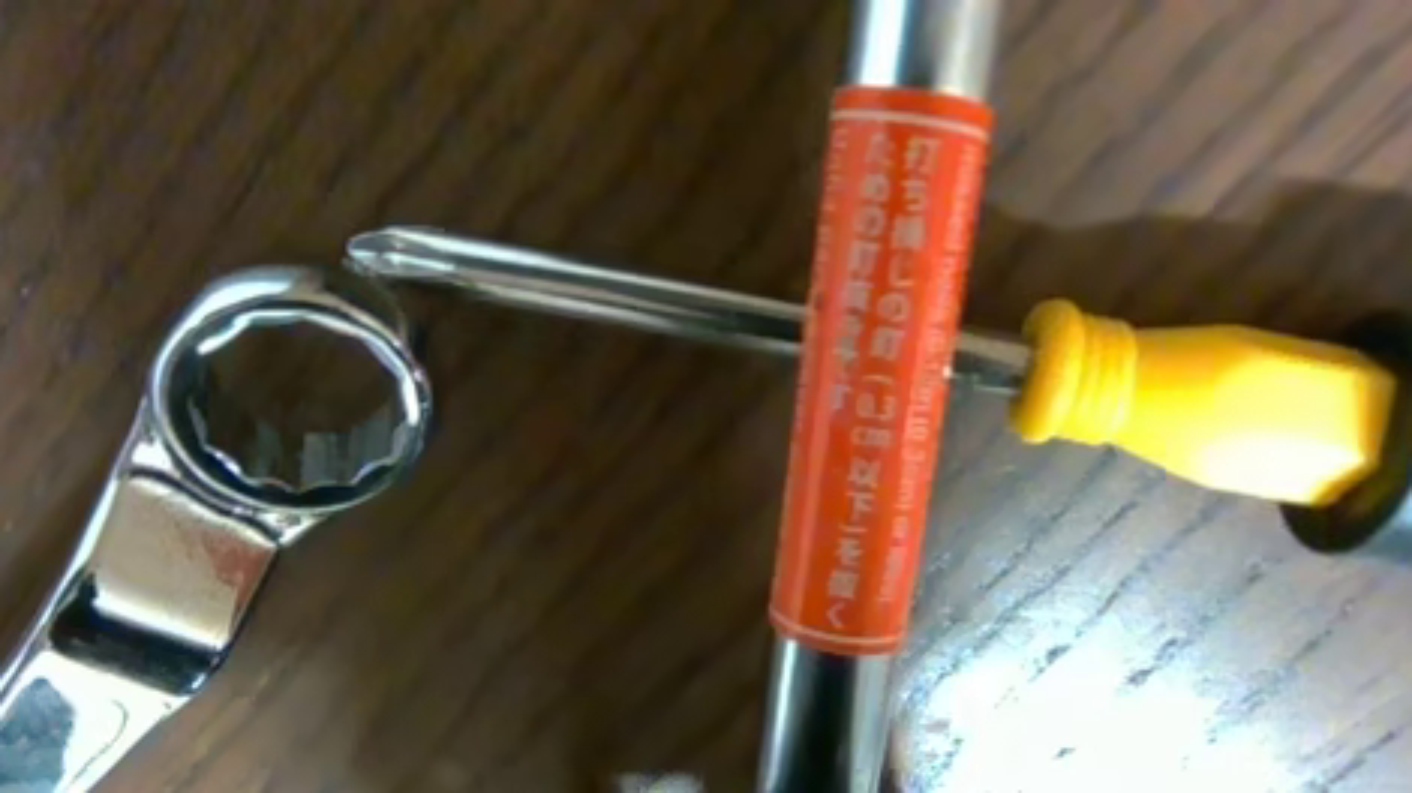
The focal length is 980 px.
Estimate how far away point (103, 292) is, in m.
0.08
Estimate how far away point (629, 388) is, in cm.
7.9
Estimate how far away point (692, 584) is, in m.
0.09
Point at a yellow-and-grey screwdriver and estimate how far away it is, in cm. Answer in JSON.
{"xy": [1215, 407], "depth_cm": 6.6}
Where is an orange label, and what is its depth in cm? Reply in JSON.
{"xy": [875, 358], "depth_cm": 6.4}
